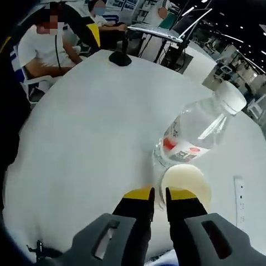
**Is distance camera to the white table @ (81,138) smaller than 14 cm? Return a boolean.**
False

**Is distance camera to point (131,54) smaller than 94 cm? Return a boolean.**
False

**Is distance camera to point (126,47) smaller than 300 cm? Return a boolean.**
True

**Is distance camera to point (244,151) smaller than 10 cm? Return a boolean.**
False

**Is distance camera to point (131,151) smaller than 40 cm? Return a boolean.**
True

